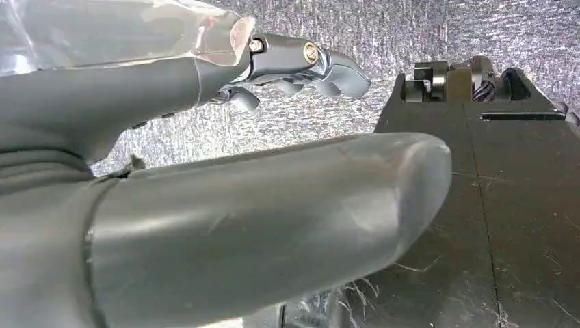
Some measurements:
[INFO] the spot at (405, 266) camera depth: 9.8 centimeters
[INFO] larger camera distance the spot at (498, 66) or the spot at (221, 145): the spot at (221, 145)
[INFO] nearer item, the spot at (363, 296) vs the spot at (442, 71): the spot at (363, 296)
[INFO] estimated 3D distance, the spot at (498, 66) to the spot at (221, 145): 61.7 centimeters
[INFO] the spot at (331, 43) camera depth: 62.2 centimeters
[INFO] measured depth of the spot at (374, 37): 58.8 centimeters
[INFO] the spot at (374, 37) ↔ the spot at (363, 296) distance: 59.4 centimeters
